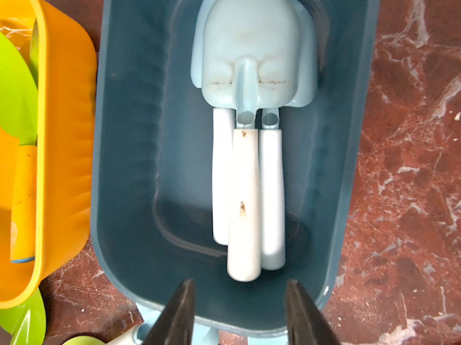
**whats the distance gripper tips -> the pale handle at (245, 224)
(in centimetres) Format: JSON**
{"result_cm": 8.0}

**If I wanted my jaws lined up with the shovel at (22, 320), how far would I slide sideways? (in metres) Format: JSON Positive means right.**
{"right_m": -0.240}

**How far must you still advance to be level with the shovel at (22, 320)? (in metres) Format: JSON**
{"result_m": 0.098}

